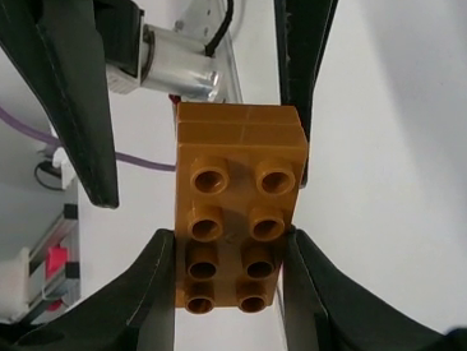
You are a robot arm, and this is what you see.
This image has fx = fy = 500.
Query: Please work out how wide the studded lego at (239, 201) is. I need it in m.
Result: 0.031
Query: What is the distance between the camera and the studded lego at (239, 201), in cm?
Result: 12.8
